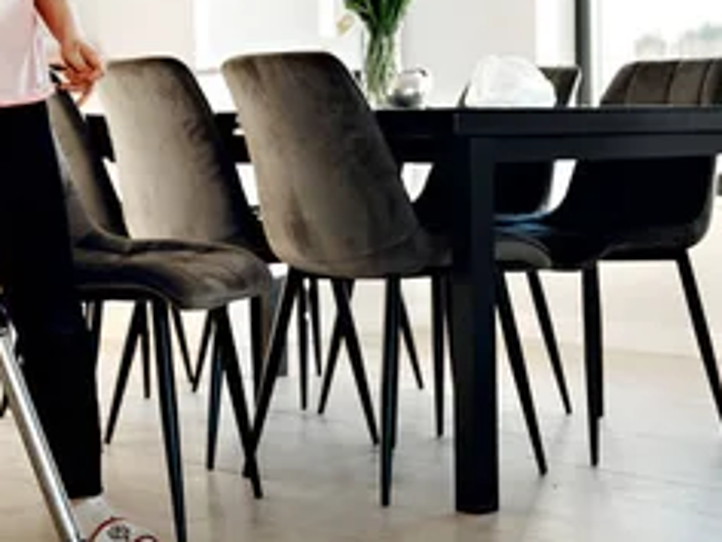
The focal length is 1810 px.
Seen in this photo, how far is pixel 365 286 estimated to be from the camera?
6107 mm

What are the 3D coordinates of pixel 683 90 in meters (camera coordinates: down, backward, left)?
(-0.40, -4.05, -0.72)

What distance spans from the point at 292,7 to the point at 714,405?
7.29 feet

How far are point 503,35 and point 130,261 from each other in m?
3.01

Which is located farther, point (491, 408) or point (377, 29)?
point (377, 29)

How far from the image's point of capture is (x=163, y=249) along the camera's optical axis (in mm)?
3282

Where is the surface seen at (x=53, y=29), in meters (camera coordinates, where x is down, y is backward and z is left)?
(-0.36, -2.68, 0.46)

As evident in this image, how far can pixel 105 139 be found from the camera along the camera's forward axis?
432cm

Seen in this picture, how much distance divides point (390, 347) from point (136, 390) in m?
1.69

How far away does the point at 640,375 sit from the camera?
16.1 feet

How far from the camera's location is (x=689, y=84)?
4.04m

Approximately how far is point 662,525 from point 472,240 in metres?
0.58

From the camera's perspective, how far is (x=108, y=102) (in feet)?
12.0

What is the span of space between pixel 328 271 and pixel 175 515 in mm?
571

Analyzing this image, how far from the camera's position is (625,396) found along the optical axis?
14.8 feet

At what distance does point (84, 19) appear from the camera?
20.6 feet

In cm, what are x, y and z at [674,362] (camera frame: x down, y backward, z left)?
(26, -516, -88)

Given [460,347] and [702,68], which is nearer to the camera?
[460,347]

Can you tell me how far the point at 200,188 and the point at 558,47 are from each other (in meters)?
2.54

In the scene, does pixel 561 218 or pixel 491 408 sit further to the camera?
pixel 561 218

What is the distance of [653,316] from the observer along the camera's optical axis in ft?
18.0
